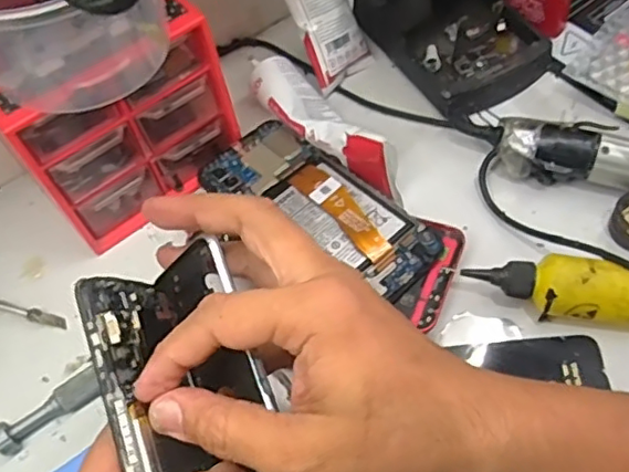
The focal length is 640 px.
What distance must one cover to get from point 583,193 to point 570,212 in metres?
0.015

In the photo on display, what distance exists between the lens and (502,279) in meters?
0.365

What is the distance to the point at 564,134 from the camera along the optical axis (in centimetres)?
41.2

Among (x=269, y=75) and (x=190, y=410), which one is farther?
(x=269, y=75)

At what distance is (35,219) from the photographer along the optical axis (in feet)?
1.502

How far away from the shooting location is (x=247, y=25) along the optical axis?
53.2 cm

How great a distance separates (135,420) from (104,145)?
187 mm

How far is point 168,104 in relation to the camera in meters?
0.395

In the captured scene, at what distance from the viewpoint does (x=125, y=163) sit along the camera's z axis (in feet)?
1.367

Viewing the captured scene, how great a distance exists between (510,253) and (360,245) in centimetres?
9.9

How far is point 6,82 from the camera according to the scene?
13.39 inches

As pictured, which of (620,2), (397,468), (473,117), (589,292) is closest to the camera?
(397,468)

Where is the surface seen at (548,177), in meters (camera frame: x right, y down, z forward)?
(0.156, -0.039, 0.418)

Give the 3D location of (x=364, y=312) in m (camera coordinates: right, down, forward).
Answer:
(0.019, 0.029, 0.240)

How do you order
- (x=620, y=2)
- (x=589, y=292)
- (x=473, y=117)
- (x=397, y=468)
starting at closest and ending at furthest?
(x=397, y=468) < (x=589, y=292) < (x=473, y=117) < (x=620, y=2)

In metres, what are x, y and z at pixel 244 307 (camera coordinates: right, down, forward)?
(-0.026, 0.028, 0.246)

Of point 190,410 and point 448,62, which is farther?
point 448,62

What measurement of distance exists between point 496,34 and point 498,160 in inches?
5.15

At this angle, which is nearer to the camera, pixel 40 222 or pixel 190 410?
pixel 190 410

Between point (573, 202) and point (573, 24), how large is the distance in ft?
0.559

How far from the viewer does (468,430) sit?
0.235 meters

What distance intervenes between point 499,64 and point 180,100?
0.227 meters

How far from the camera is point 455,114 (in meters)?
0.456
